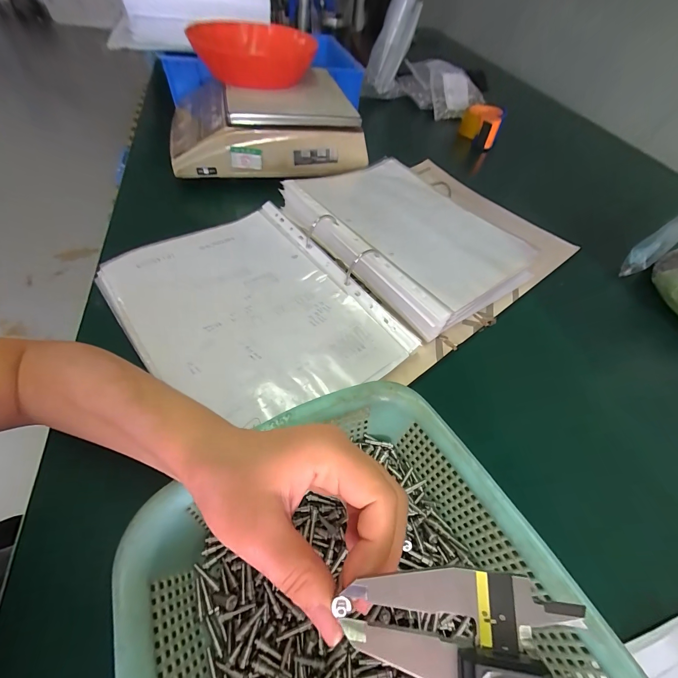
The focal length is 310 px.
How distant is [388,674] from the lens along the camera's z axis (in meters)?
0.194

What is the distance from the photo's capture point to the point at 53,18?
5.376 ft

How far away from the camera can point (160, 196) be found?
507mm

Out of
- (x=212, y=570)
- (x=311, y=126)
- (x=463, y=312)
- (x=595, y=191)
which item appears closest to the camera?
(x=212, y=570)

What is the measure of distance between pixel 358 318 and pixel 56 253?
148.2 cm

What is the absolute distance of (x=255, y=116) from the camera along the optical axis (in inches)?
17.15

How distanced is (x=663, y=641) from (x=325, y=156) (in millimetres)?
655

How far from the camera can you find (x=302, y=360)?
1.033ft

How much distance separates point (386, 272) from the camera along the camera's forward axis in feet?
1.193

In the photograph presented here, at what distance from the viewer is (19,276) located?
3.688 feet

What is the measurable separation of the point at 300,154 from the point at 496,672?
0.583 metres

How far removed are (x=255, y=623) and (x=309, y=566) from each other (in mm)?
117

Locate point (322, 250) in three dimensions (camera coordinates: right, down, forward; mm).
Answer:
(-21, -115, 398)

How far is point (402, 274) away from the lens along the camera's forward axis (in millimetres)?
359

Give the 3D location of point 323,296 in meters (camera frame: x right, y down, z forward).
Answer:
(-0.019, -0.051, 0.367)

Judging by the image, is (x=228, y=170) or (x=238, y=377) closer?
(x=238, y=377)

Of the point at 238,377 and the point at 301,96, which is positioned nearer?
the point at 238,377

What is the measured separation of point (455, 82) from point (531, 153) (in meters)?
0.438

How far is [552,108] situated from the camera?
2.919 ft

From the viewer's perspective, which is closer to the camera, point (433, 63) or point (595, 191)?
point (433, 63)

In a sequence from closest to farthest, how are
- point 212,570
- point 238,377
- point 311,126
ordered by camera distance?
point 212,570 → point 238,377 → point 311,126

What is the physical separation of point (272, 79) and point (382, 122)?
455mm

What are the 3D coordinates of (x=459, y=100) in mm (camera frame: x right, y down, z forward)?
(315, -622, 795)
